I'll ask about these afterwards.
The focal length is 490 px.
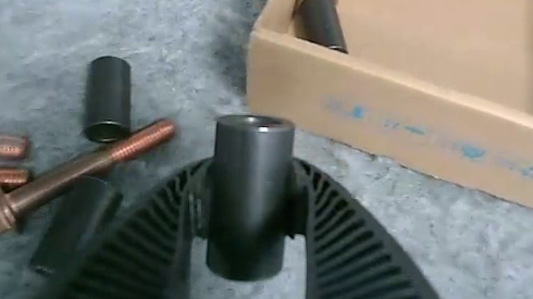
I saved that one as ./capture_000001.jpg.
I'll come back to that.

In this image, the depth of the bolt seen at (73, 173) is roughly 18.0 cm.
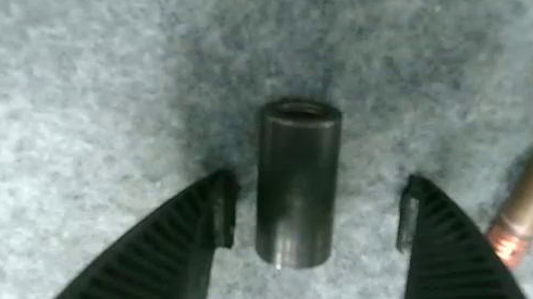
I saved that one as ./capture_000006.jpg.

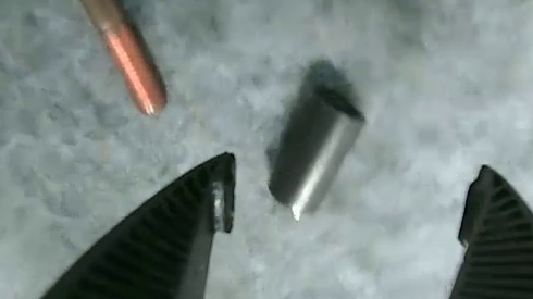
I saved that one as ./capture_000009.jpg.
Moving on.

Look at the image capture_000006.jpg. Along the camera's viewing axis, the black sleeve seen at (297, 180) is 11.6 cm out.
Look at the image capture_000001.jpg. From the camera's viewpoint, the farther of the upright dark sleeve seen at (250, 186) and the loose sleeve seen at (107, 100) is the loose sleeve.
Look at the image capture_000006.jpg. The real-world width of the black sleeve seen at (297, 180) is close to 2.0 cm.
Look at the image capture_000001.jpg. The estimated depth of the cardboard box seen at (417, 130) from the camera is 17.9 cm.
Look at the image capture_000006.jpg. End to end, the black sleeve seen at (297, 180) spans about 4.3 cm.
